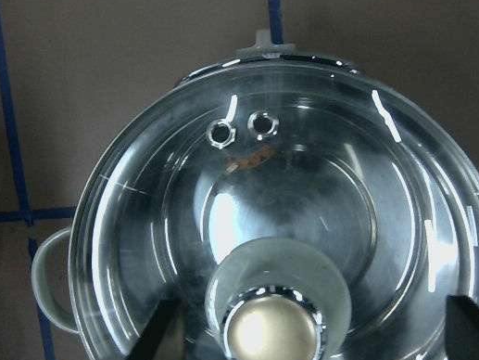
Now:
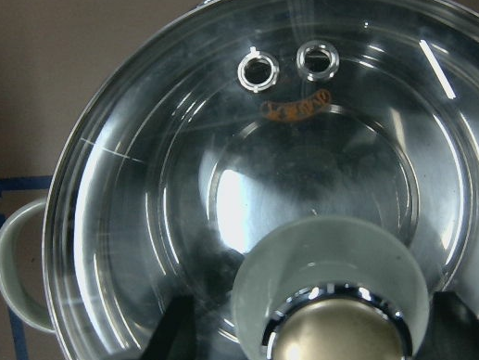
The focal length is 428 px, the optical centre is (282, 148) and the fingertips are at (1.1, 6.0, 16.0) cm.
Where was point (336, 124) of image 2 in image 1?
[304, 162]
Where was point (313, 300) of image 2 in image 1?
[259, 295]
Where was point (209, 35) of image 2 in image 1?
[190, 103]
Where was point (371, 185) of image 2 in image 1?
[335, 210]
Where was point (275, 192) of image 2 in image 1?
[256, 218]
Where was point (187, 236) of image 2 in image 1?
[184, 252]
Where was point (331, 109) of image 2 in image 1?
[296, 148]
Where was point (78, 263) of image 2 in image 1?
[95, 277]
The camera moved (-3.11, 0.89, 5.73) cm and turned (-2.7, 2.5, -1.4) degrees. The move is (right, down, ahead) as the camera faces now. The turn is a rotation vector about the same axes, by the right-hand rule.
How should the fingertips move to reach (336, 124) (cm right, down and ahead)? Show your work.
In image 1: (304, 162)
Lens distortion: small
Corrected for the turn = (304, 162) rotated by (2.7, -2.5, 1.4) degrees = (285, 142)
Parallax in x = 285 - 336 = -51 px
Pixels from centre = 285 - 282 = 3 px
Depth = (focal length * move right - pixels from centre * move ahead) / parallax = (428 * (-3.11) - 3 * 5.73) / (-51) = (-1331.08 - 17.19) / (-51) = -1348.27 / (-51) = 26.4 cm
Right of the camera = (x - centre x) * depth / focal length = (336 - 282) * 26.4 / 428 = 3.3 cm
Down from the camera = (y - centre y) * depth / focal length = (124 - 148) * 26.4 / 428 = -1.5 cm
Offset = (right, down, depth) - fingertips = (3.3, -1.5, 26.4) - (1.1, 6.0, 16.0) = (2.2, -7.5, 10.4) cm
If I closed now, would that point be between the fingertips? no
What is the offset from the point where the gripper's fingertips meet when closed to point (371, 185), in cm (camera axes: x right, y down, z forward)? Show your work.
In image 1: (335, 210)
Lens distortion: small
Corrected for the turn = (335, 210) rotated by (2.7, -2.5, 1.4) degrees = (315, 190)
Parallax in x = 315 - 371 = -56 px
Pixels from centre = 315 - 282 = 33 px
Depth = (focal length * move right - pixels from centre * move ahead) / parallax = (428 * (-3.11) - 33 * 5.73) / (-56) = (-1331.08 - 189.09) / (-56) = -1520.17 / (-56) = 27.1 cm
Right of the camera = (x - centre x) * depth / focal length = (371 - 282) * 27.1 / 428 = 5.6 cm
Down from the camera = (y - centre y) * depth / focal length = (185 - 148) * 27.1 / 428 = 2.3 cm
Offset = (right, down, depth) - fingertips = (5.6, 2.3, 27.1) - (1.1, 6.0, 16.0) = (4.5, -3.7, 11.1) cm
If I closed now, would that point be between the fingertips? no
